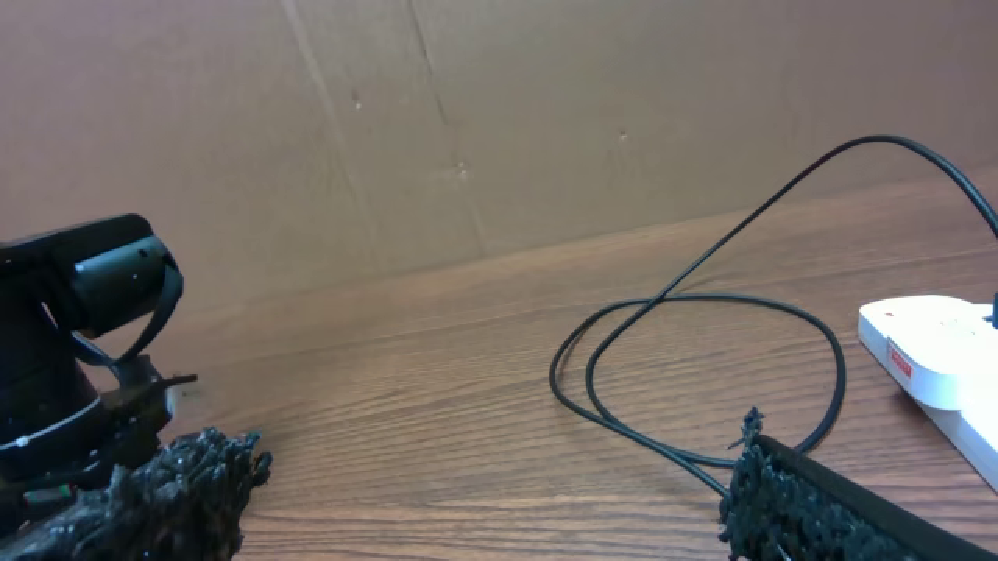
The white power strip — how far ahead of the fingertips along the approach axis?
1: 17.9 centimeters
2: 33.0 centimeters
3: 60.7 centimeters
1

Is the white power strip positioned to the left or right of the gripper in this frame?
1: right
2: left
1

